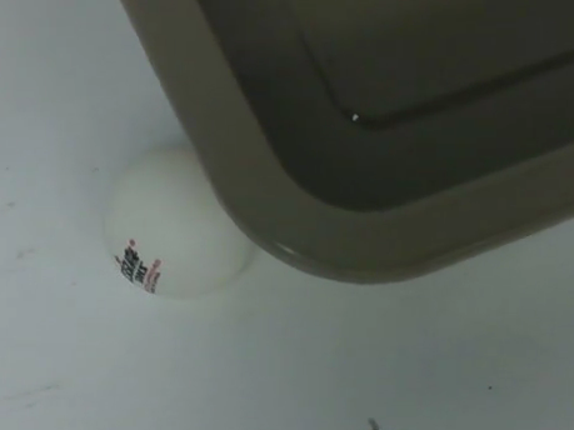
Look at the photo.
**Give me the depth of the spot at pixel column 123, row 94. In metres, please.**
0.329

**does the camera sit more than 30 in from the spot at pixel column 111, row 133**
nope

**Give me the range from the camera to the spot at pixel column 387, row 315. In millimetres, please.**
313

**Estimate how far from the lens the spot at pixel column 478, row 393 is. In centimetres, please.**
30.8

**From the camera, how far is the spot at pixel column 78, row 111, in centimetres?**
32.5

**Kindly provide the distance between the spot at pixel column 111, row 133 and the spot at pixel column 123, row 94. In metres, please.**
0.013

